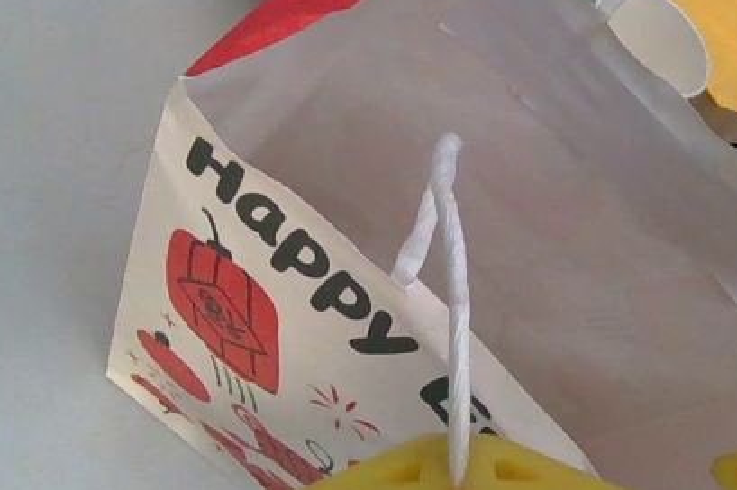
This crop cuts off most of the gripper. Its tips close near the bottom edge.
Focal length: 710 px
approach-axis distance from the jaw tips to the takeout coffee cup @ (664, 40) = 400 millimeters
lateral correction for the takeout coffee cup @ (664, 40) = right 138 millimeters
